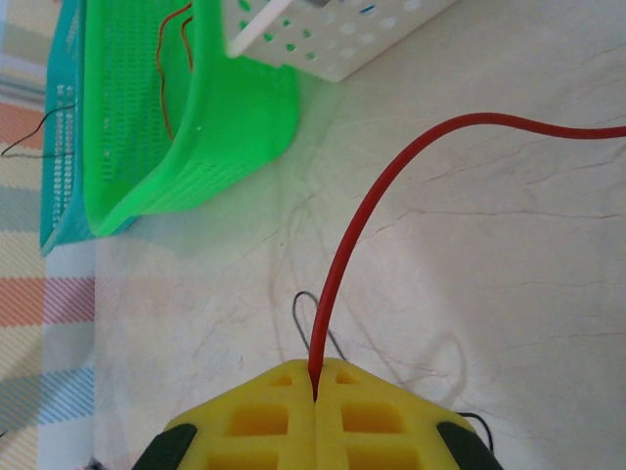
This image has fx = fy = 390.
(1) Please report the distance between the lens and the surface at 359,158. Give it in cm. No need to be exact. Answer in a sentence.
Solution: From the lens, the surface at 359,158 is about 24 cm away.
(2) Camera distance of the surface at 216,73? Give it in cm. No need to be exact. Answer in a sentence.
Solution: Looking through the camera, the surface at 216,73 is about 20 cm away.
(3) Q: distance between the surface at 170,308 and the surface at 216,73? Give it in cm. No need to be exact. Answer in a sentence.
Solution: The straight-line distance between the surface at 170,308 and the surface at 216,73 is 32 cm.
(4) How far from the surface at 68,182 is the surface at 556,342? Give it in cm. No need to be exact. Answer in a sentence.
Solution: The real-world distance between the surface at 556,342 and the surface at 68,182 is approximately 66 cm.
(5) Estimate the real-world distance between the surface at 560,168 and the surface at 596,307. Give it in cm. No need to be exact. Answer in a sentence.
Solution: The 3D distance between the surface at 560,168 and the surface at 596,307 comes to 6 cm.
(6) How far is the surface at 556,342 from where the picture was taken? Give it in cm. No need to be exact. Answer in a sentence.
Solution: From where the picture was taken, the surface at 556,342 is about 15 cm away.
(7) does the surface at 68,182 sit further than 100 cm away from the lens
(yes/no)
Solution: no
